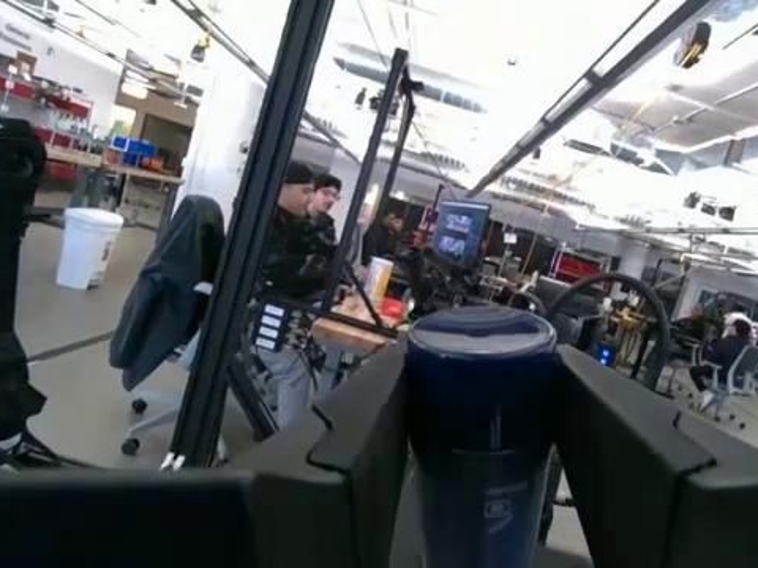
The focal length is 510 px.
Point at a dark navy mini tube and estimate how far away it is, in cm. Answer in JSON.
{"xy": [477, 426], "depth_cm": 9.3}
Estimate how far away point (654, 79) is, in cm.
428.0
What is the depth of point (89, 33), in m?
4.740
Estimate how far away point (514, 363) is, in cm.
9.1
